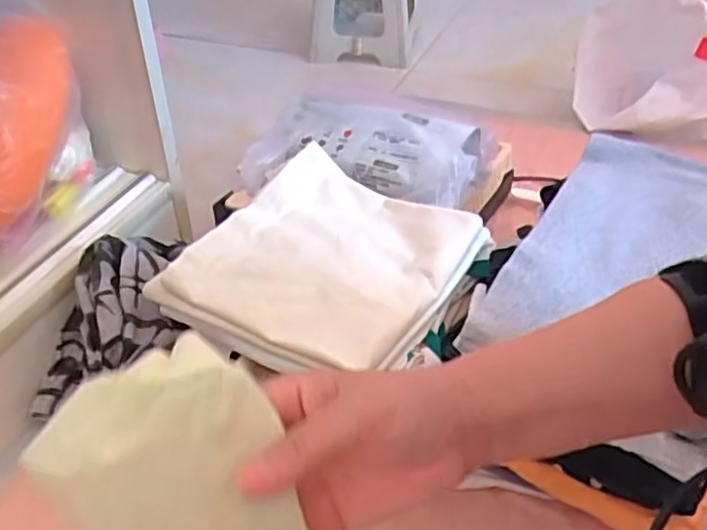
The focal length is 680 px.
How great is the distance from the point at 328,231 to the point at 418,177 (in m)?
0.163

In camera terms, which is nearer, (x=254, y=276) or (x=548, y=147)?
(x=254, y=276)

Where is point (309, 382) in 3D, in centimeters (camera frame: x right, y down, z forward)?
(-2.0, 5.4, 31.0)

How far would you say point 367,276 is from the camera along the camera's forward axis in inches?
20.84

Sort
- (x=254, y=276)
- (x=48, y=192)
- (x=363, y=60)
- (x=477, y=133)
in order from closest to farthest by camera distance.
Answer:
(x=254, y=276) < (x=48, y=192) < (x=477, y=133) < (x=363, y=60)

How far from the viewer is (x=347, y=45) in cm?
121.9

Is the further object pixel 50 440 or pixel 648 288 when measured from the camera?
pixel 648 288

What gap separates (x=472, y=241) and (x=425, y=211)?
5.0cm

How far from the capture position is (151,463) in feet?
0.867

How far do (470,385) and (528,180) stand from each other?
61.9 centimetres

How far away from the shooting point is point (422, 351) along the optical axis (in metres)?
0.498

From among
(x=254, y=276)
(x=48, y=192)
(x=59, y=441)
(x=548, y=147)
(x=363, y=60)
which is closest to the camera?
(x=59, y=441)

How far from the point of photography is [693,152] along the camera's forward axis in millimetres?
987

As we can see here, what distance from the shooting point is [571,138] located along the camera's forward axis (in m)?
0.990

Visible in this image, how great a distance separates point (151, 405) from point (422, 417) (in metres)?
0.114

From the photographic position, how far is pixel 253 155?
2.256ft

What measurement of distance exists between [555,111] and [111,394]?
1055 millimetres

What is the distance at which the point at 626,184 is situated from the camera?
62.3cm

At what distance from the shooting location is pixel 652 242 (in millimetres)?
576

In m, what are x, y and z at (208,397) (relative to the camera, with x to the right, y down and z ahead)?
(-0.060, 0.055, 0.280)

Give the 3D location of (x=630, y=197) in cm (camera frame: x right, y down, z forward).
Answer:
(24.9, -6.1, 61.4)

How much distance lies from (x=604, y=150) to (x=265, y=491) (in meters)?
0.511

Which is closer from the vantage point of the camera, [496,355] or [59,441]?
[59,441]
